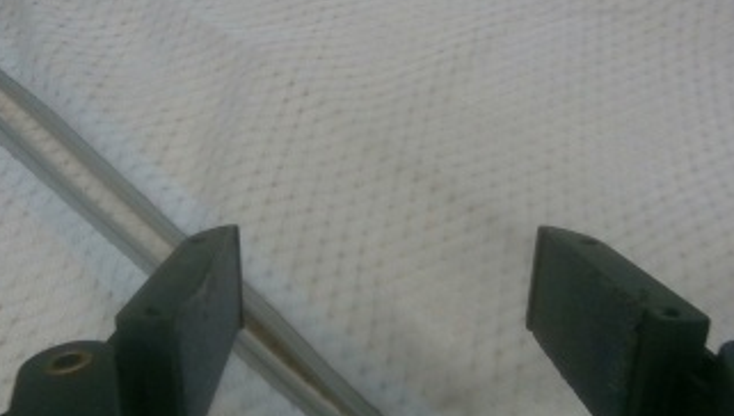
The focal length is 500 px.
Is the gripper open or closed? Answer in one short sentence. The gripper is open.
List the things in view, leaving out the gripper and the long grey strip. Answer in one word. Fabric
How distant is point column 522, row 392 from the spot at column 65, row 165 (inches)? 6
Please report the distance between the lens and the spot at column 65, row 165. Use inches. 6
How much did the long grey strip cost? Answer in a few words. Can't tell from the photo
